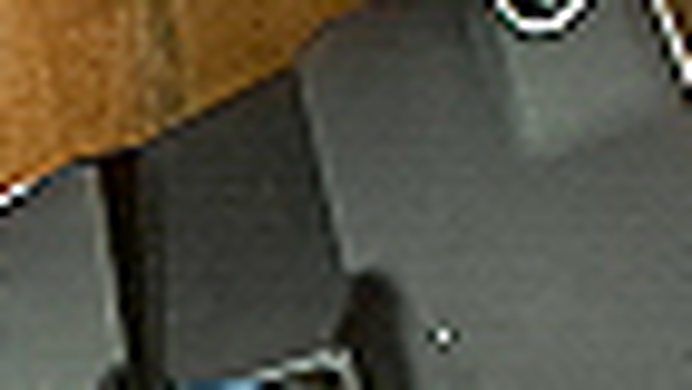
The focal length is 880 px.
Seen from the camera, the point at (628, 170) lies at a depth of 49.2 centimetres.
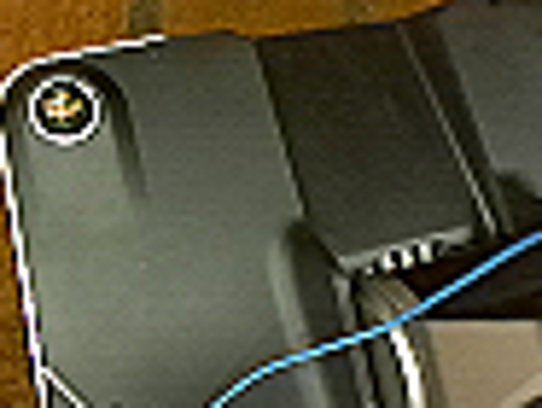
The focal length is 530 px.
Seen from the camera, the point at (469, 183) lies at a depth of 51.5 centimetres.
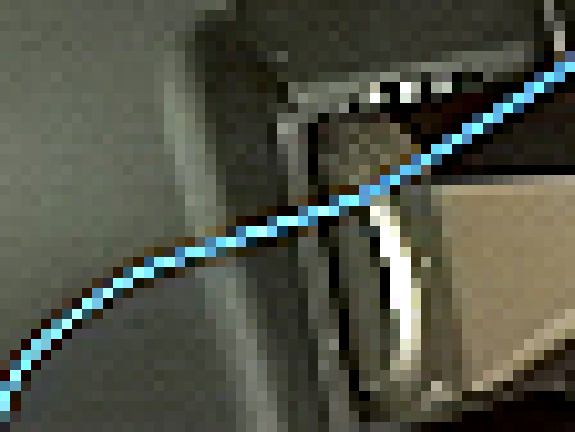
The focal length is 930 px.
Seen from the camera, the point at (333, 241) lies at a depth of 37.1 centimetres.
